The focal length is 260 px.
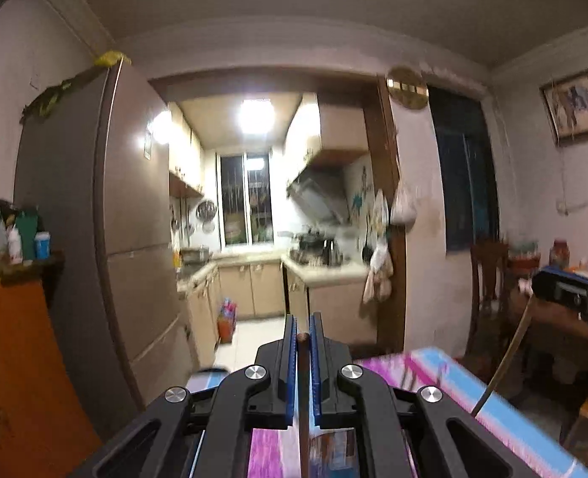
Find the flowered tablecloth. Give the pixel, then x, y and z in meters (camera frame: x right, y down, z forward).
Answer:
(450, 371), at (0.433, 0.361, 0.557)

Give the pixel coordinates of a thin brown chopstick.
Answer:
[303,392]

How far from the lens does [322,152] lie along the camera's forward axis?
1.829m

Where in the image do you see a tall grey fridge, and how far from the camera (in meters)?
[104, 235], 0.630 meters

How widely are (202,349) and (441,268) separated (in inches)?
71.38

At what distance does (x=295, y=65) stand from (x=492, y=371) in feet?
7.837

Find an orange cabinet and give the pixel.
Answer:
(11, 354)

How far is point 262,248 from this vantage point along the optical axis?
139.72 inches

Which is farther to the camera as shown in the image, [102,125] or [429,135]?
[429,135]

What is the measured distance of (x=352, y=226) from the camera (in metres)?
2.310

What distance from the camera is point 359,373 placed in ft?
0.248

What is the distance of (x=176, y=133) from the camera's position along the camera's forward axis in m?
2.034

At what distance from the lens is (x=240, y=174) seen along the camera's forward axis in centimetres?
354.6

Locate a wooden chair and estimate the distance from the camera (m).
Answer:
[488,295], 1.574 m

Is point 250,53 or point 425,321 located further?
point 425,321

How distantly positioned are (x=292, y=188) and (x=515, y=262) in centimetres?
251.9

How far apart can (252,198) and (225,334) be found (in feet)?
6.237

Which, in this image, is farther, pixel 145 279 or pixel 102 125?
pixel 145 279

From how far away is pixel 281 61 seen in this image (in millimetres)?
1341

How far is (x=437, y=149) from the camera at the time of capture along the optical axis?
1537 mm

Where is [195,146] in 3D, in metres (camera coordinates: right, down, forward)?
(-1.170, -1.100, 2.812)

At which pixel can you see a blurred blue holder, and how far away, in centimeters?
[334, 445], 27.0 centimeters

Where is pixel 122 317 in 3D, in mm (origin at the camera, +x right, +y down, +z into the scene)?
(-548, 240, 670)
